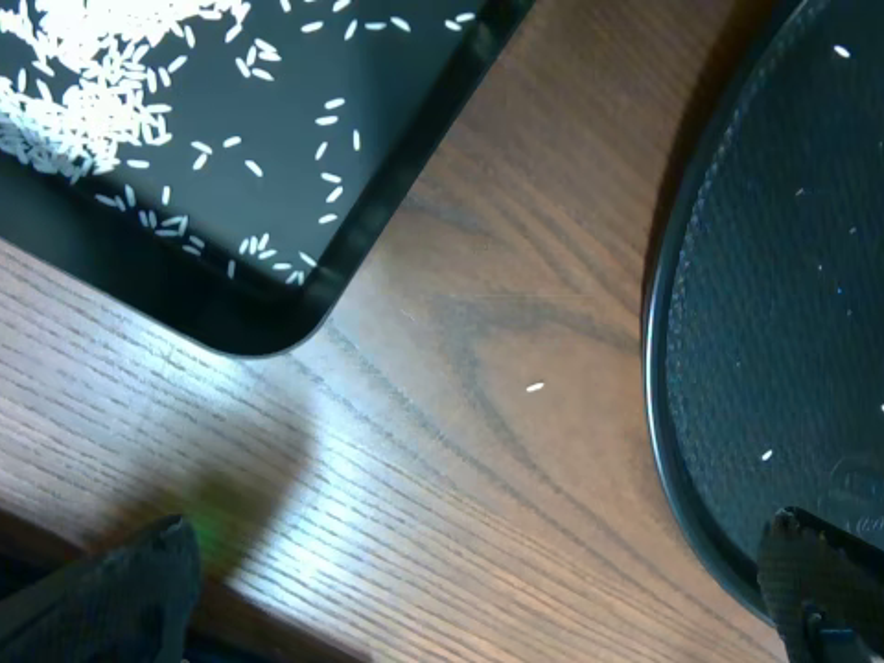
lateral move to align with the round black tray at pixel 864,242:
15.5 cm to the right
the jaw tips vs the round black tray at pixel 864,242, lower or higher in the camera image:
lower
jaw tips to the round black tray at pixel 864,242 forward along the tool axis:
16.1 cm
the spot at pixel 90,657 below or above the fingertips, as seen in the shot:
below
